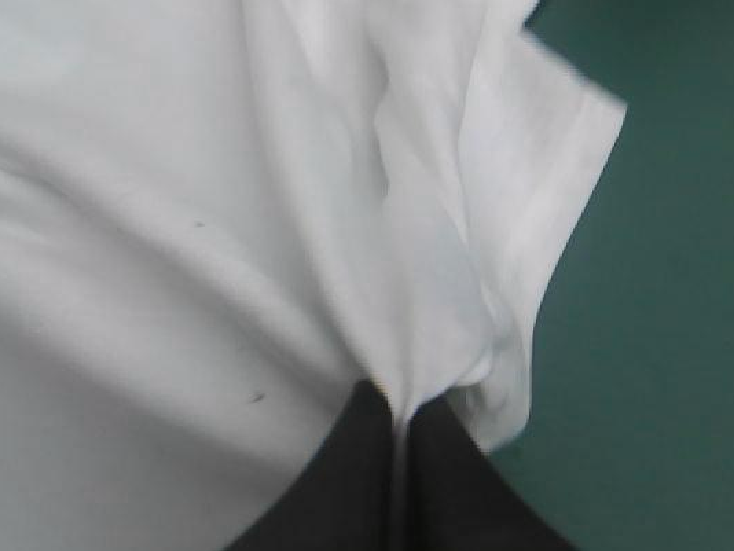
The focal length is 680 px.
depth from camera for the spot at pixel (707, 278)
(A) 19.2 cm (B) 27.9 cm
(B)
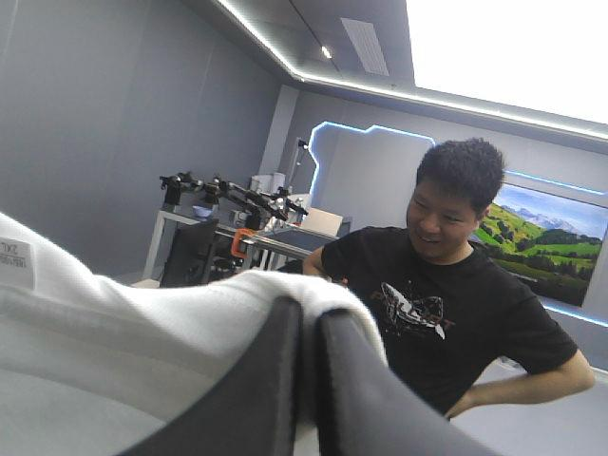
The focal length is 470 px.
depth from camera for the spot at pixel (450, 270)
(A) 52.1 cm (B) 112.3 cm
(B)
